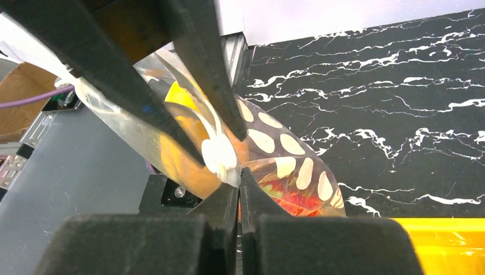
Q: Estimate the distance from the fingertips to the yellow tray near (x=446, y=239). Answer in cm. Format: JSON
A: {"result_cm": 24.6}
